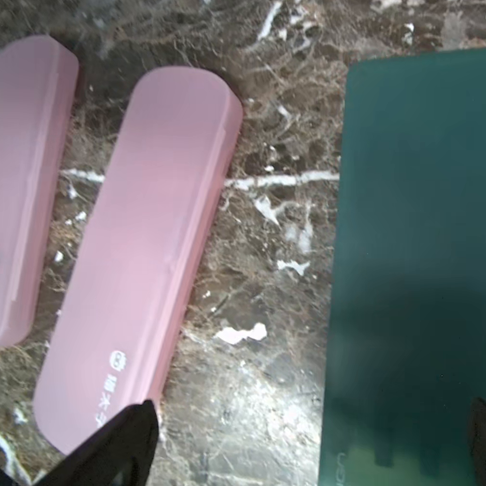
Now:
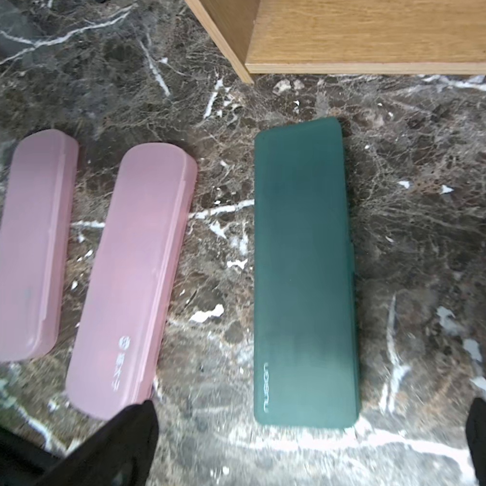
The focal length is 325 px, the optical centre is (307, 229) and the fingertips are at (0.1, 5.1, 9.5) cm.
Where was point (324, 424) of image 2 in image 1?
out of view
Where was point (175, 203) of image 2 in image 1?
[209, 161]
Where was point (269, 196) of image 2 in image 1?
[365, 168]
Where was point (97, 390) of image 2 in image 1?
[77, 412]
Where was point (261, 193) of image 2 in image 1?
[350, 160]
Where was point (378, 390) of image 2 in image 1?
out of view
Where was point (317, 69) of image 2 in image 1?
out of view
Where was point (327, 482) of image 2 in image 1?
out of view
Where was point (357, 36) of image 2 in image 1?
out of view
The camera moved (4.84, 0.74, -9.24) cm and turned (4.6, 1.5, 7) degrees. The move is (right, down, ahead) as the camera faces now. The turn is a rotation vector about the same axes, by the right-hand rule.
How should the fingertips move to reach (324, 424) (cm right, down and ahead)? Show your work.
Match in image 1: out of view, so can't triangulate
Estimated depth ≈ 19.9 cm
Right of the camera ≈ 1.0 cm
Down from the camera ≈ 11.1 cm
From the fingertips = (right, down, depth) - fingertips = (1.0, 11.1, 19.9) - (0.1, 5.1, 9.5) = (0.9, 6.0, 10.4) cm
Is that point where the fingertips would close? no
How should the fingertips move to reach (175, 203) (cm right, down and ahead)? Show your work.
Match in image 1: (209, 161)
Lens distortion: small
Without the rotation = (209, 161) rotated by (-4.6, -1.5, -7) degrees = (195, 200)
Disparity in x = 195 - 175 = 20 px
Pixels from centre = 195 - 307 = -112 px
Depth = (focal length × move right - pixels from centre × move ahead) / disparity = (325 × 4.84 - (-112) × (-9.24)) / 20 = (1573 - 1034.88) / 20 = 538.12 / 20 = 26.9 cm
Right of the camera ≈ -10.9 cm
Down from the camera ≈ -2.0 cm
From the fingertips = (right, down, depth) - fingertips = (-10.9, -2.0, 26.9) - (0.1, 5.1, 9.5) = (-11.0, -7.1, 17.4) cm
Is that point where the fingertips would close? no
